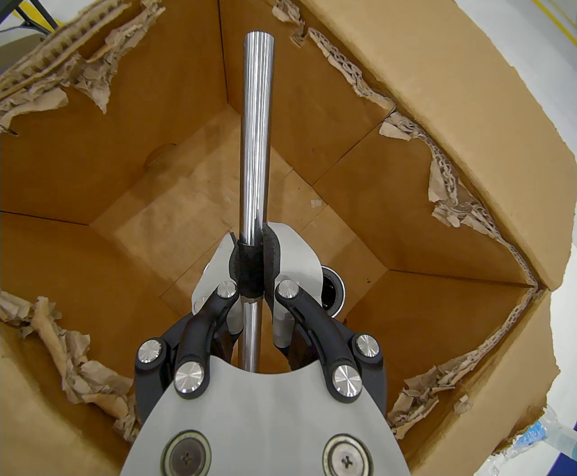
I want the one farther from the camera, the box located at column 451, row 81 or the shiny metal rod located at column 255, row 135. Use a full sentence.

Of the box located at column 451, row 81 and the shiny metal rod located at column 255, row 135, the camera is farther from the box.

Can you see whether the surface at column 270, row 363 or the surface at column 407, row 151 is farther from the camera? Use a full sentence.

Of the surface at column 270, row 363 and the surface at column 407, row 151, the more distant from the viewpoint is the surface at column 270, row 363.

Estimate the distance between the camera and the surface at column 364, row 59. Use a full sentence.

From where the picture was taken, the surface at column 364, row 59 is about 118 millimeters away.

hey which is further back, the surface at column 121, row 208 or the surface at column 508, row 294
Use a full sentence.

Out of the surface at column 121, row 208 and the surface at column 508, row 294, the one further from the camera is the surface at column 121, row 208.

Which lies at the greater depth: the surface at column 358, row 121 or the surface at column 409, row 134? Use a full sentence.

Looking at the surface at column 358, row 121 and the surface at column 409, row 134, the one further back is the surface at column 358, row 121.

